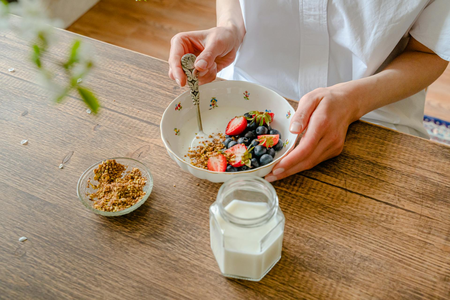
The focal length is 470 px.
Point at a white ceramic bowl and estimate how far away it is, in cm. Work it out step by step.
Pixel: (219, 118)
Endpoints: (162, 133), (293, 109)
Apparent size = √((293 − 162)² + (133 − 109)²) = 133 px
Actual size ≈ 20.8 cm
Depth = focal length × actual size / apparent size = 470 × 20.8 / 133 = 73.5 cm
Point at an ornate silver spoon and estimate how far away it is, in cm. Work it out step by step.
Pixel: (194, 89)
Endpoints: (188, 53), (203, 139)
Apparent size = √((203 − 188)² + (139 − 53)²) = 87 px
Actual size ≈ 13.1 cm
Depth = focal length × actual size / apparent size = 470 × 13.1 / 87 = 70.8 cm
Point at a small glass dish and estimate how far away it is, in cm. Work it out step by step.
Pixel: (89, 189)
Endpoints: (78, 194), (152, 176)
Apparent size = √((152 − 78)² + (194 − 176)²) = 76 px
Actual size ≈ 10.2 cm
Depth = focal length × actual size / apparent size = 470 × 10.2 / 76 = 63.1 cm
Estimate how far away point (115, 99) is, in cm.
76.6
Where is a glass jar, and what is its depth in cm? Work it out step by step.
Pixel: (246, 227)
Endpoints: (246, 176), (246, 279)
Apparent size = 279 − 176 = 103 px
Actual size ≈ 11.7 cm
Depth = focal length × actual size / apparent size = 470 × 11.7 / 103 = 53.4 cm
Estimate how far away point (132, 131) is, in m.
0.72
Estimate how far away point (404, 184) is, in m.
0.64
